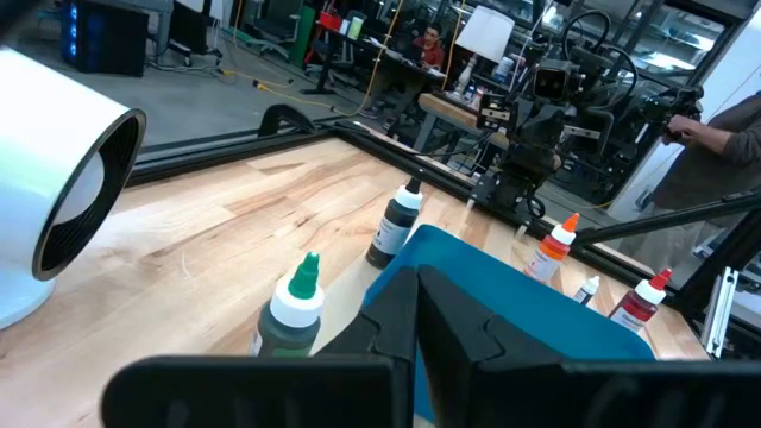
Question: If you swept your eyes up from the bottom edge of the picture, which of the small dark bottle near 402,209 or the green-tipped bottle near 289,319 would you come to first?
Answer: the green-tipped bottle

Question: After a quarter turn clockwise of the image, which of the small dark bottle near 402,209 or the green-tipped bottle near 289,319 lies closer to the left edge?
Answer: the green-tipped bottle

